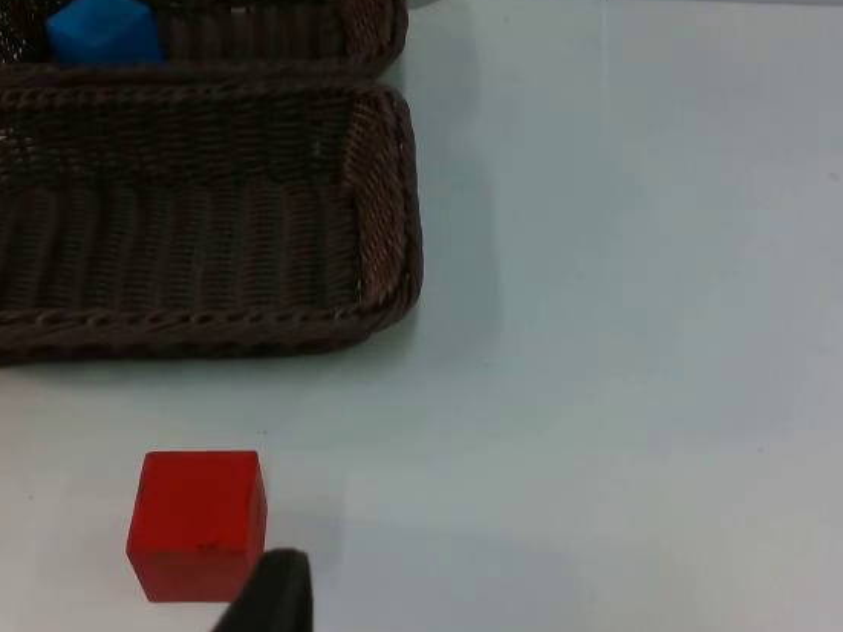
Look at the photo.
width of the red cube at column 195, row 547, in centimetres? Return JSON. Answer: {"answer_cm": 6}
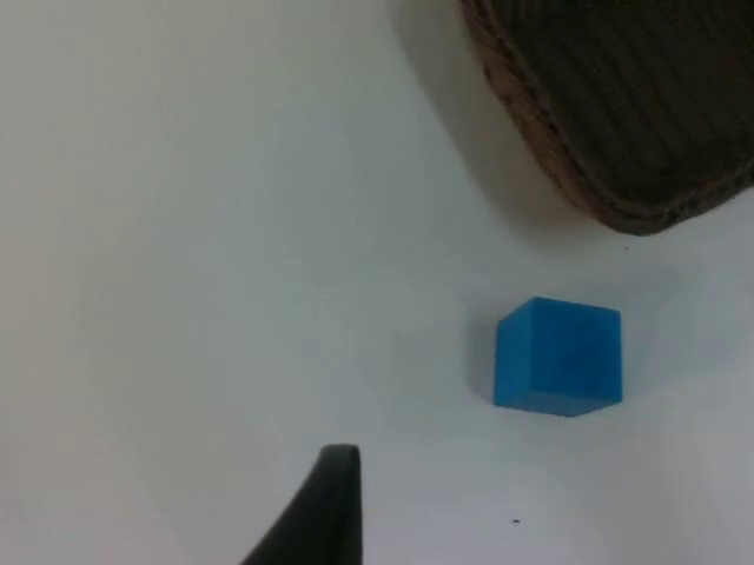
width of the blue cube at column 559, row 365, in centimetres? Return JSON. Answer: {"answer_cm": 7}
